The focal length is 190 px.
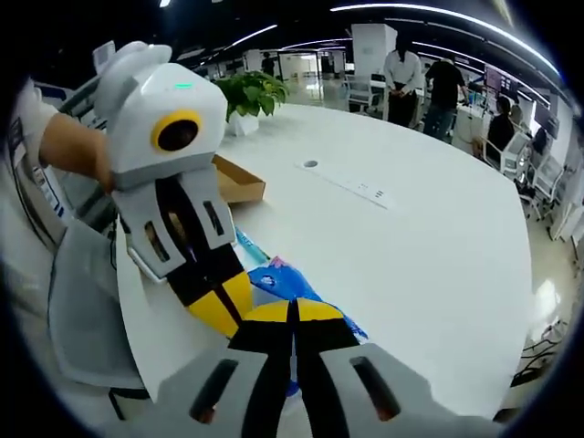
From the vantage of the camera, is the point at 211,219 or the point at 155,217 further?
the point at 211,219

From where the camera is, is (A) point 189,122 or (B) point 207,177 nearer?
(A) point 189,122

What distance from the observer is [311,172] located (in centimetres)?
49.3

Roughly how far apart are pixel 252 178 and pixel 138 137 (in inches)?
14.39

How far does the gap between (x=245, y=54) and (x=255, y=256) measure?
23.368 ft

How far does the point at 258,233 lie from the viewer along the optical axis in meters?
0.359

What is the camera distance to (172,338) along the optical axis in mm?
213

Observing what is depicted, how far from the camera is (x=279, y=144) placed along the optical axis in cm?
65.3

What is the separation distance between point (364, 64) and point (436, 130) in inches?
138.77

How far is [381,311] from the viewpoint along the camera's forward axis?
0.731 ft

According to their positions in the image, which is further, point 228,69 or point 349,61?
point 228,69

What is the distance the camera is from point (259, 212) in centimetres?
40.2

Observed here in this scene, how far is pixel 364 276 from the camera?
0.268 meters

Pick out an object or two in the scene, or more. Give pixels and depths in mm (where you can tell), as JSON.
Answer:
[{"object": "potted plant", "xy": [248, 93], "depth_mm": 597}, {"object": "open brown cardboard shoe box", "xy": [235, 181]}]

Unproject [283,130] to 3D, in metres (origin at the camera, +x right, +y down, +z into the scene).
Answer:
(-0.040, -0.363, 0.764)

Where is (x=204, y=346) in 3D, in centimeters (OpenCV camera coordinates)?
(-12.6, 18.8, 20.8)

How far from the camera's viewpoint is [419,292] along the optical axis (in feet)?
0.751

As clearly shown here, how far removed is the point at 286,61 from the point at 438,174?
6.620 meters
